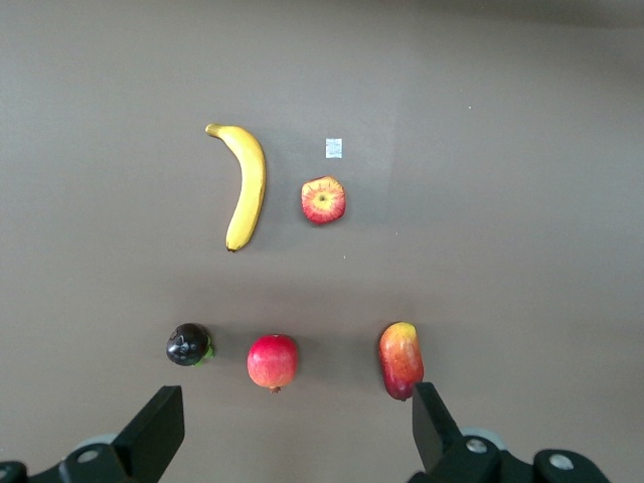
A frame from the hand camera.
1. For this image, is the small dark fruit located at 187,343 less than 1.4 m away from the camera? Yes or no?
Yes
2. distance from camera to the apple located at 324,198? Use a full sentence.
From where the picture was taken, the apple located at 324,198 is about 0.550 m away.
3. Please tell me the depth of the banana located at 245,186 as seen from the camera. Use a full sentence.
From the viewpoint of this photo, the banana located at 245,186 is 0.564 m away.
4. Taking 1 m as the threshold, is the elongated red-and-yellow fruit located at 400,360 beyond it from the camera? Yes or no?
No
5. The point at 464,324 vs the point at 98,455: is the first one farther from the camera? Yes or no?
Yes
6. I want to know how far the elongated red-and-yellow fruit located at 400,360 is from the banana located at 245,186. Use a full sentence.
Going straight from the elongated red-and-yellow fruit located at 400,360 to the banana located at 245,186 covers 0.347 m.
